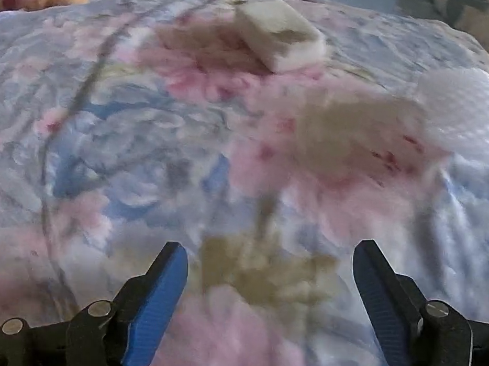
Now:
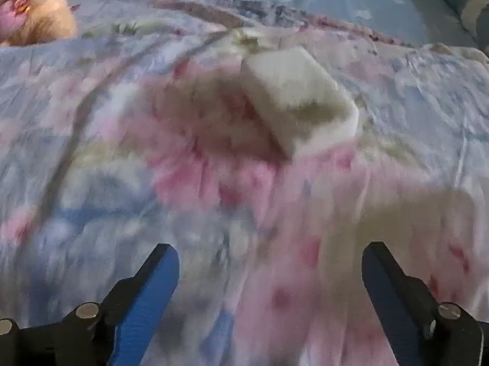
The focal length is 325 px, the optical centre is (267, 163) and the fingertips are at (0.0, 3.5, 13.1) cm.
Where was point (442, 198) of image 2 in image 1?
[396, 105]
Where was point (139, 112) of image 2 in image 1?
[153, 45]
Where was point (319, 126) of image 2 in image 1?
[294, 44]
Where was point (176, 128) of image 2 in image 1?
[183, 54]
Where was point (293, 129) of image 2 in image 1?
[274, 46]
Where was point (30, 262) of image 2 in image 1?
[60, 143]
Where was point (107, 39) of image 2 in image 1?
[120, 2]
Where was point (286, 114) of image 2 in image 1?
[268, 36]
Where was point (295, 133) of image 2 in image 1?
[276, 49]
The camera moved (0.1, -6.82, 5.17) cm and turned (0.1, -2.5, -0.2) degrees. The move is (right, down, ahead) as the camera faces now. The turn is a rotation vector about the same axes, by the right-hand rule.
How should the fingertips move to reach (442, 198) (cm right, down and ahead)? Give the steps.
Match in image 1: (396, 105)
Lens distortion: too large to triangulate
Estimated depth ≈ 18.4 cm
Right of the camera ≈ 11.1 cm
Down from the camera ≈ 2.2 cm
Offset = (right, down, depth) − fingertips = (11.1, 2.2, 18.4) − (0.0, 3.5, 13.1) = (11.1, -1.3, 5.3) cm
Between the fingers? no
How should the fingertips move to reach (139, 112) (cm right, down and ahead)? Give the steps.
Match in image 1: (153, 45)
Lens distortion: too large to triangulate
Estimated depth ≈ 21.4 cm
Right of the camera ≈ -9.0 cm
Down from the camera ≈ -3.6 cm
Offset = (right, down, depth) − fingertips = (-9.0, -3.6, 21.4) − (0.0, 3.5, 13.1) = (-9.0, -7.1, 8.3) cm
Between the fingers? no
